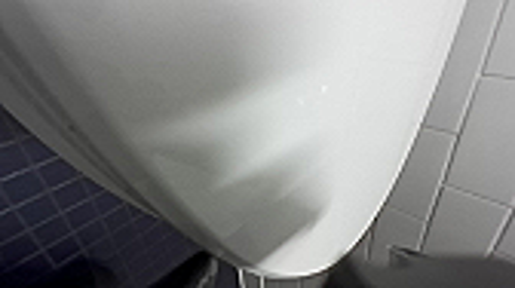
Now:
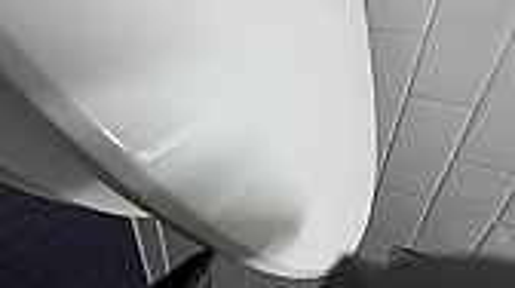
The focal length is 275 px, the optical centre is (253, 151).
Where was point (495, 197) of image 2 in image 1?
out of view
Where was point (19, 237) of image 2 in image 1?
[137, 229]
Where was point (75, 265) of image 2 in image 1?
[179, 259]
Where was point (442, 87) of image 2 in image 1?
out of view
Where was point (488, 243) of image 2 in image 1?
out of view
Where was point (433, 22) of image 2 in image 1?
out of view
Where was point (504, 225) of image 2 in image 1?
out of view
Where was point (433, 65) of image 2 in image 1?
out of view
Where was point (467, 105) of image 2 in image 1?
out of view
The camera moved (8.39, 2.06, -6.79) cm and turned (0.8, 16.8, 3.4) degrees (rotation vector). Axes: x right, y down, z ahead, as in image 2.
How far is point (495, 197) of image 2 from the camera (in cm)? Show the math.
Same point in image 1: out of view, so can't triangulate
Depth by eye ≈ 39.2 cm
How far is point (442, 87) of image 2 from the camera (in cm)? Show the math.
Same point in image 1: out of view, so can't triangulate
Depth by eye ≈ 35.9 cm
